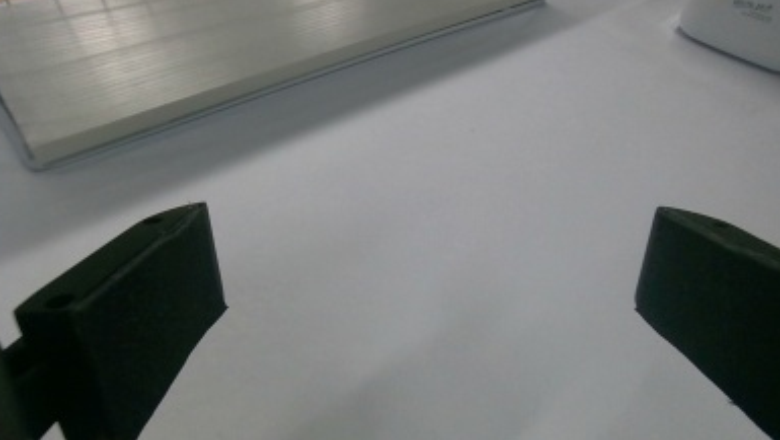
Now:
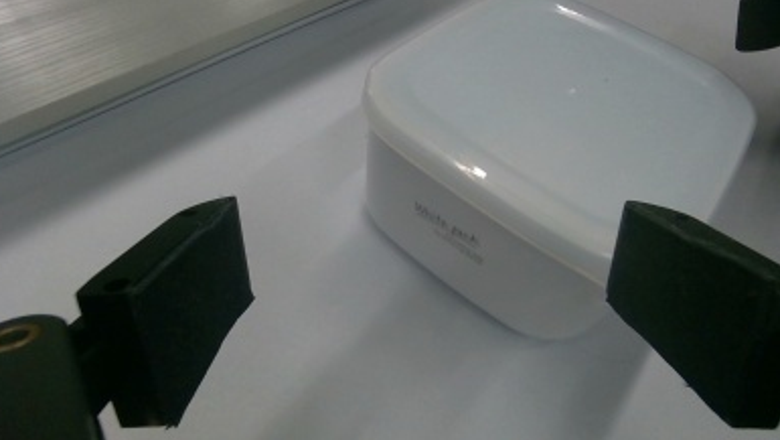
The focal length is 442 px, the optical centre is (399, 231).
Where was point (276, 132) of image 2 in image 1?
[396, 120]
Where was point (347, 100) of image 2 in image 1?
[456, 100]
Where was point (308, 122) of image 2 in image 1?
[423, 115]
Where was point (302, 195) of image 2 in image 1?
[419, 169]
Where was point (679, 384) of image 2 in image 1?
hidden
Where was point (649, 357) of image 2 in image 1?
hidden
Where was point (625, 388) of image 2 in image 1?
hidden
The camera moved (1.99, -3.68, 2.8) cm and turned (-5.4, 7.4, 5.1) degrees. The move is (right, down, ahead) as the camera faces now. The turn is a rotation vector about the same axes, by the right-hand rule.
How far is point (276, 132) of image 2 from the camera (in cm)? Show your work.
In image 1: (396, 120)
Lens distortion: small
With the camera's turn undone = (396, 120) rotated by (5.4, -7.4, -5.1) degrees = (325, 76)
Disparity in y = 76 − 132 = -56 px
Pixels from centre = 76 − 231 = -155 px
Depth = (focal length × move down − pixels from centre × move ahead) ÷ disparity = (442 × (-3.68) − (-155) × 2.8) ÷ (-56) = (-1626.56 − (-434)) ÷ (-56) = -1192.56 ÷ (-56) = 21.3 cm
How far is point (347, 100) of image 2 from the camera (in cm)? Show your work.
In image 1: (456, 100)
Lens distortion: small
With the camera's turn undone = (456, 100) rotated by (5.4, -7.4, -5.1) degrees = (386, 52)
Disparity in y = 52 − 100 = -48 px
Pixels from centre = 52 − 231 = -179 px
Depth = (focal length × move down − pixels from centre × move ahead) ÷ disparity = (442 × (-3.68) − (-179) × 2.8) ÷ (-48) = (-1626.56 − (-501.2)) ÷ (-48) = -1125.36 ÷ (-48) = 23.4 cm
